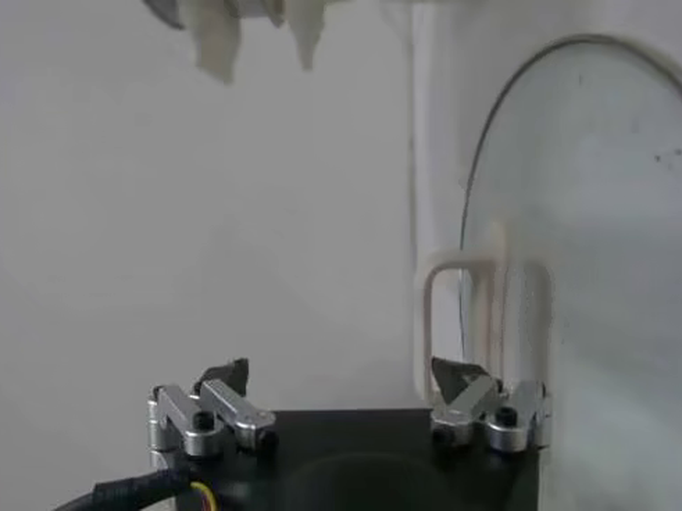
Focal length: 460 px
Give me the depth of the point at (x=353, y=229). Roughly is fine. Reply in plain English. The point at (x=353, y=229) sits 64 centimeters from the camera.
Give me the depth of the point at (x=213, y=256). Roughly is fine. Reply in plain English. The point at (x=213, y=256) sits 65 centimeters from the camera.
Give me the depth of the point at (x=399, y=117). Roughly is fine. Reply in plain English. The point at (x=399, y=117) sits 62 centimeters from the camera.
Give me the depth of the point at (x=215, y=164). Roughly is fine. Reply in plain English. The point at (x=215, y=164) sits 62 centimeters from the camera.
